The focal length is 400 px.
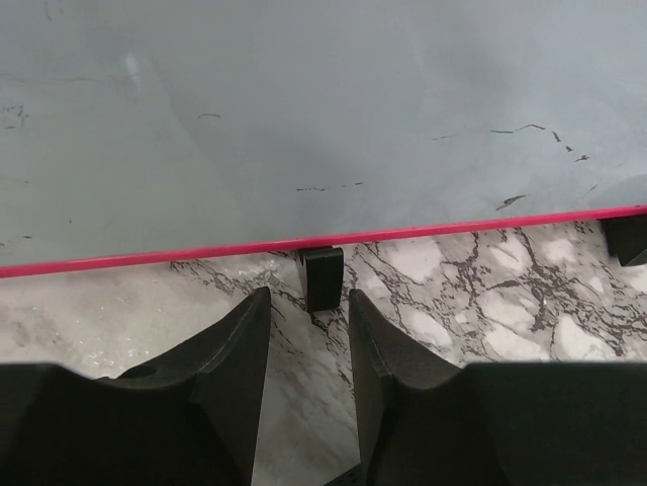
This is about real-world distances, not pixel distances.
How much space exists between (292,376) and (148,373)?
0.092 meters

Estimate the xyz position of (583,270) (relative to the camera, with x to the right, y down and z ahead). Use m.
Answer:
(0.118, 0.011, 0.180)

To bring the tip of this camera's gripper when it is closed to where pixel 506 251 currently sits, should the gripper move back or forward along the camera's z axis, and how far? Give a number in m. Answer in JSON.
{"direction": "forward", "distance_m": 0.027}

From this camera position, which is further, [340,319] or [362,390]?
[340,319]

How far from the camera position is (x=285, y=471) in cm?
15.3

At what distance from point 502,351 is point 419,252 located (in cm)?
5.6

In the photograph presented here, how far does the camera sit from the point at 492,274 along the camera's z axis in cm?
17.4

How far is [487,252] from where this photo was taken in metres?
0.175

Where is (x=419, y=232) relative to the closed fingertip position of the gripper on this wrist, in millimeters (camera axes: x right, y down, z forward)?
(42, -25, 1)

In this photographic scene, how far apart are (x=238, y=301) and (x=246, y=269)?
0.013 metres

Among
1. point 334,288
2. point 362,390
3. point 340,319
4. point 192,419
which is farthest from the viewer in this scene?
point 340,319

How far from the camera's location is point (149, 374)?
0.234ft

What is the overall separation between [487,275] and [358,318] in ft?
0.284

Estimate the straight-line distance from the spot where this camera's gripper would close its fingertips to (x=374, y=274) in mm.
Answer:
33

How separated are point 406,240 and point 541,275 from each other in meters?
0.064

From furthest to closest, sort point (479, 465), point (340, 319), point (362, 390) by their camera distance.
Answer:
point (340, 319) > point (362, 390) > point (479, 465)

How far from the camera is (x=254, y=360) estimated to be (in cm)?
11.3

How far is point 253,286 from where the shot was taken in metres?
0.160

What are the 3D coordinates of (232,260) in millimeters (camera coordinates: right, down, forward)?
(-38, 5, 160)

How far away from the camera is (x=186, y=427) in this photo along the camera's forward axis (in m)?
0.061

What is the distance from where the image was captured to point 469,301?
171mm

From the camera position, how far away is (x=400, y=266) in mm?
169

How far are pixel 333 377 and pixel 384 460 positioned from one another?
0.308 ft

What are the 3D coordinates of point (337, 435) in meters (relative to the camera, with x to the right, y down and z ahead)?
(0.004, 0.075, 0.157)

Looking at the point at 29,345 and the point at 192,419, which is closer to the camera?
the point at 192,419

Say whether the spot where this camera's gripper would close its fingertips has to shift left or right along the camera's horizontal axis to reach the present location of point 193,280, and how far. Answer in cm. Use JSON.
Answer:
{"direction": "left", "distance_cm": 4.6}

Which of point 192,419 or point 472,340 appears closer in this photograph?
point 192,419
